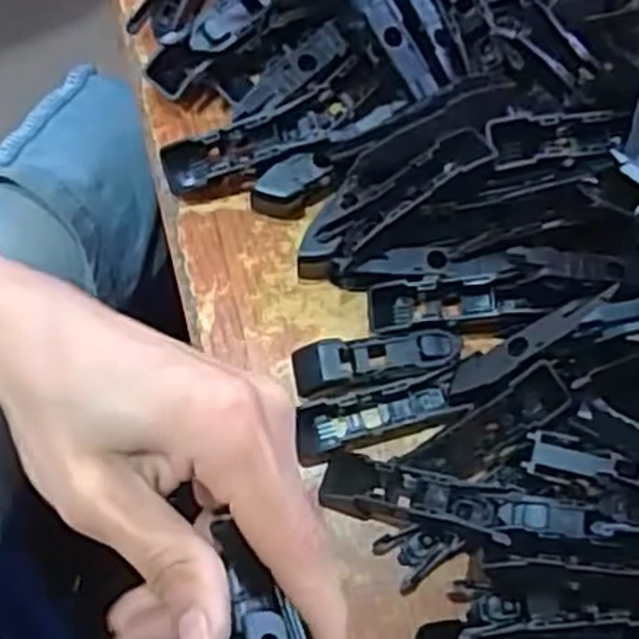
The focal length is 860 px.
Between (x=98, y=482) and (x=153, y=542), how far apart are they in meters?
0.02

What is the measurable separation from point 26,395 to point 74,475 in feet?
0.09

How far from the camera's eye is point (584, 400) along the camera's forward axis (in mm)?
295

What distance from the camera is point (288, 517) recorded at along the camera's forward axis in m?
0.21

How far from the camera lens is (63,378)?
221 millimetres

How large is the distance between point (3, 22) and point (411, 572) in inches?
38.89

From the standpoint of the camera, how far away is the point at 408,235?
0.33m

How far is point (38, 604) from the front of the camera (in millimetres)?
677

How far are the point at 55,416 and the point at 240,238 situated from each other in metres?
0.14

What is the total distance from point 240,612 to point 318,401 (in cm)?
11.4

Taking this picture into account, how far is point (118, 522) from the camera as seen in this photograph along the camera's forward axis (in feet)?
0.69

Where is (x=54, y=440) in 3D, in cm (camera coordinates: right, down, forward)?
(-6.9, 3.2, 21.8)

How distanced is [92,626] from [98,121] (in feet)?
1.30

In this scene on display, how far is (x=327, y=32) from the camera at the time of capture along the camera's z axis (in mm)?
351

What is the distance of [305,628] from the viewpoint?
0.21 m

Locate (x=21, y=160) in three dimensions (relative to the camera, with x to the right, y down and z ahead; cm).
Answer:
(-17.6, -9.1, 51.8)

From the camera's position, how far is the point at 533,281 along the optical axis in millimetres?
309

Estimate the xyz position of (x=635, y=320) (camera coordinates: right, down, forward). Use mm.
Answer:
(104, 2, 287)
